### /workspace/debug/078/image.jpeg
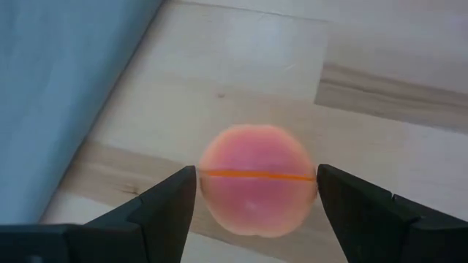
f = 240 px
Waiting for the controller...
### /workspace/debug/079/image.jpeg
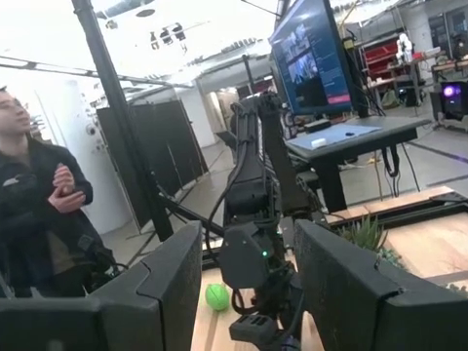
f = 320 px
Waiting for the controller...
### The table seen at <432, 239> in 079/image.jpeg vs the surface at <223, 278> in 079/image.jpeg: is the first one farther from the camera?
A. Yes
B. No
A. Yes

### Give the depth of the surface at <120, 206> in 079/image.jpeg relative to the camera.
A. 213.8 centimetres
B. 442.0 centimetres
B. 442.0 centimetres

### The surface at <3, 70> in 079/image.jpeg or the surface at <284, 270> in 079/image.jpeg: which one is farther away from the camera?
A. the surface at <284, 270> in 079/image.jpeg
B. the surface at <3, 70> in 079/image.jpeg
B. the surface at <3, 70> in 079/image.jpeg

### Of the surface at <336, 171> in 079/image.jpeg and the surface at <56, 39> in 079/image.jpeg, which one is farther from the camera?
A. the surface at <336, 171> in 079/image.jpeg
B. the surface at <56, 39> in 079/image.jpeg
B. the surface at <56, 39> in 079/image.jpeg

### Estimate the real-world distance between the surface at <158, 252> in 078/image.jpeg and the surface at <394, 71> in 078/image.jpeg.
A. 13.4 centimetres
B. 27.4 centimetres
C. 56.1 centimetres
A. 13.4 centimetres

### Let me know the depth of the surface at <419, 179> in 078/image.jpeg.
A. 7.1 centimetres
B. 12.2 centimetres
B. 12.2 centimetres

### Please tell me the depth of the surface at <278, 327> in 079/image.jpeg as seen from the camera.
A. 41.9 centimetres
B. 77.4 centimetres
A. 41.9 centimetres

